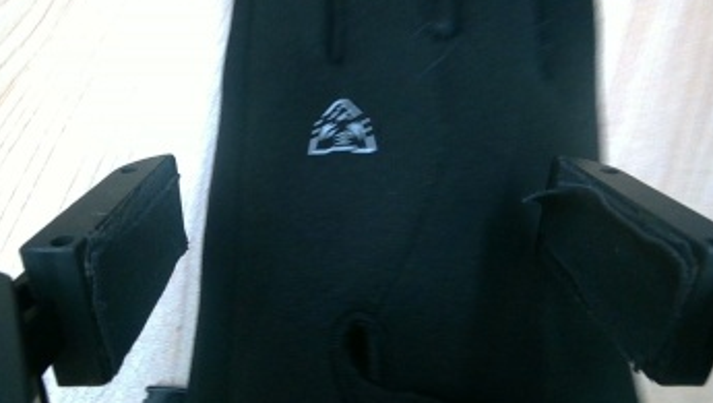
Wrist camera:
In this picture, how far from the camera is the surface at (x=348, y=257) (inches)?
4.0
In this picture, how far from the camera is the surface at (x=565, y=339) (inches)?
4.1
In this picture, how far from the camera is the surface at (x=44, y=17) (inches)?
5.5
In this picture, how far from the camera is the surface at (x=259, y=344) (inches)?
3.9
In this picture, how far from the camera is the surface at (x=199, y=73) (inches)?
5.5
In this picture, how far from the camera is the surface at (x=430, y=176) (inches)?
4.3
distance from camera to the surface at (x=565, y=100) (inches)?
5.0
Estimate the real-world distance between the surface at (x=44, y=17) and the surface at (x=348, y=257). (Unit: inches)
5.2
